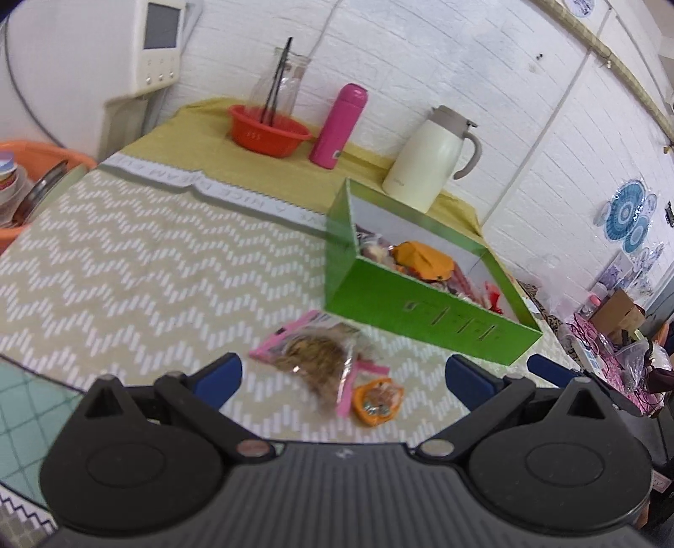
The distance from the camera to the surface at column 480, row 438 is 6.3 centimetres.
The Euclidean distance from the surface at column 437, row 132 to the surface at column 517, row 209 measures 44.2 centimetres.
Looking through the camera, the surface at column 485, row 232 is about 92.1 centimetres away.
